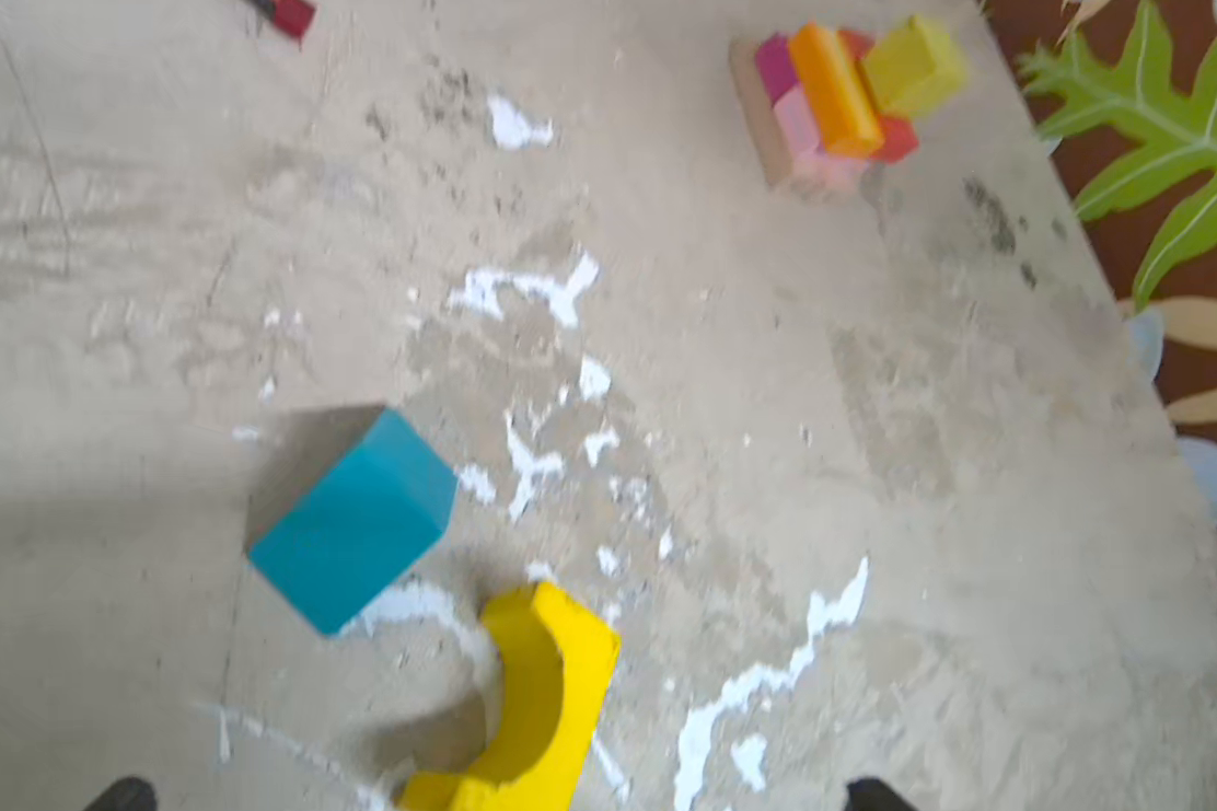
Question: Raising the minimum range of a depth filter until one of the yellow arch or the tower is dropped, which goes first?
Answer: The yellow arch.

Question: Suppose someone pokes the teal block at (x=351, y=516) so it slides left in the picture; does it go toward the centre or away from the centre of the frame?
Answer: Away from the centre.

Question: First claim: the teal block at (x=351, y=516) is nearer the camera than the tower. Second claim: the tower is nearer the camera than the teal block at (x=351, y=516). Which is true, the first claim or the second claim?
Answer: The first claim.

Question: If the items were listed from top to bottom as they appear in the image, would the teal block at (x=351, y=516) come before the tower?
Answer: No.

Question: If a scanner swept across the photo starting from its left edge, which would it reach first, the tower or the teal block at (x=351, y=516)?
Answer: The teal block.

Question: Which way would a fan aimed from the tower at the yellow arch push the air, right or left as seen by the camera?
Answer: Left.

